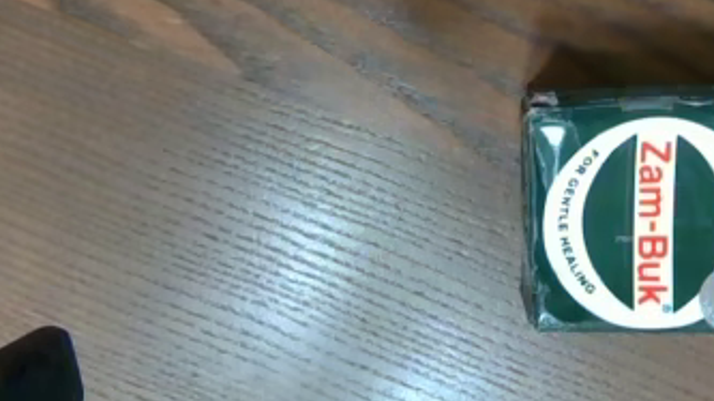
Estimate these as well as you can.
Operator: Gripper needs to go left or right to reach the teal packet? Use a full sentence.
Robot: With the gripper as reference, the teal packet sits to the right.
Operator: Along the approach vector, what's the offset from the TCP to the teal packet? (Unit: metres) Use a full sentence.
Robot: Along where the gripper points, the separation between its tips and the teal packet is 0.081 m.
